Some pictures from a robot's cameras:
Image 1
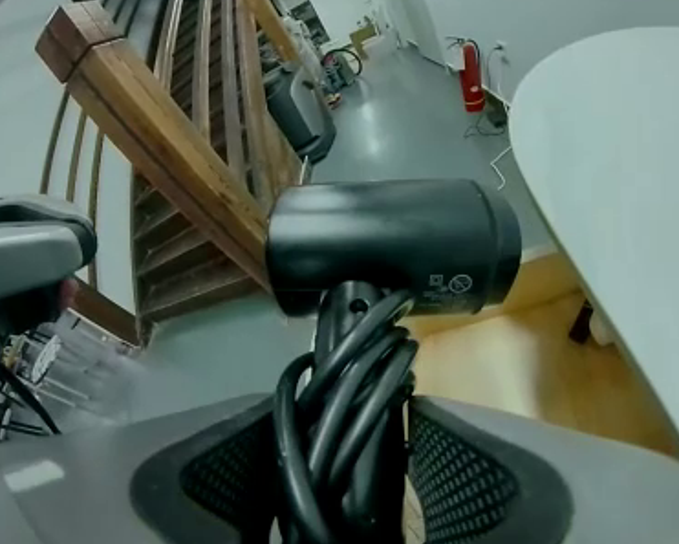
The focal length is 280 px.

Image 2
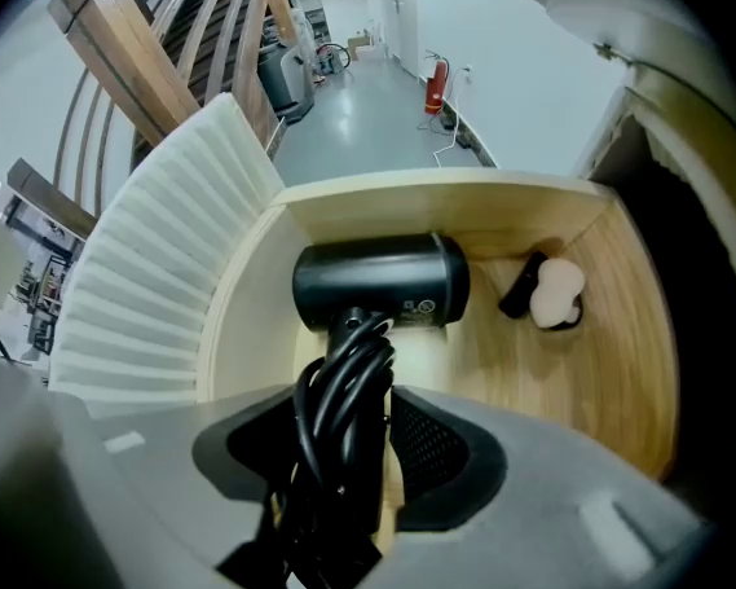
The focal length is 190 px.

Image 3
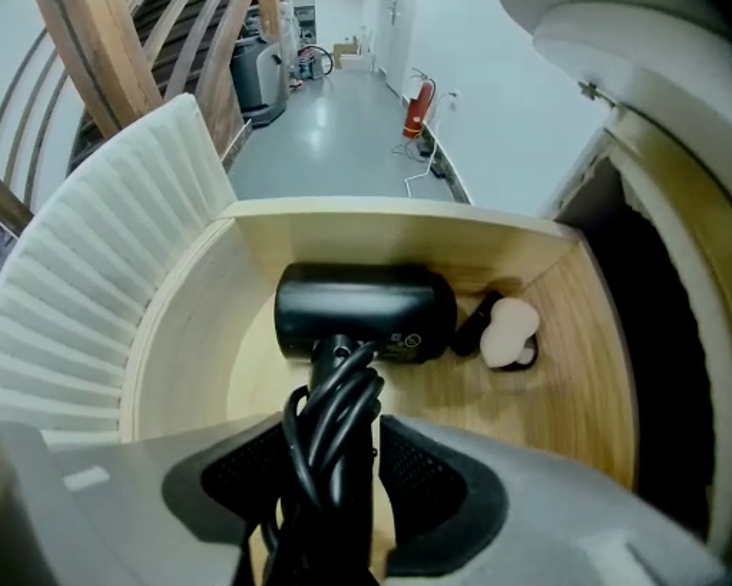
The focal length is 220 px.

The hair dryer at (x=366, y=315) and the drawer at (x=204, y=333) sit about 0.4 ft from each other.
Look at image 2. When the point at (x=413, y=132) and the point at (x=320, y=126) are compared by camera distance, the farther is the point at (x=320, y=126).
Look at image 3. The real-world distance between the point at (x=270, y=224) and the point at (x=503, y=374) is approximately 0.8 ft.
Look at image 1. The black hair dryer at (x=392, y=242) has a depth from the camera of 0.4 ft.
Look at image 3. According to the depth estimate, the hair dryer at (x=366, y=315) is 0.4 ft from the camera.
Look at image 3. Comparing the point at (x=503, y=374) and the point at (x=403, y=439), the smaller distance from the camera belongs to the point at (x=403, y=439).
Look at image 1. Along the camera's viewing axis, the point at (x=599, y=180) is 0.3 ft out.
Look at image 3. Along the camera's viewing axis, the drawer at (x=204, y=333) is 0.4 ft out.
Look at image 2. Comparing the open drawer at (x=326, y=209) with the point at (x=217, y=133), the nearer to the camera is the point at (x=217, y=133).
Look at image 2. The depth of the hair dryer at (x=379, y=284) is 0.4 ft.
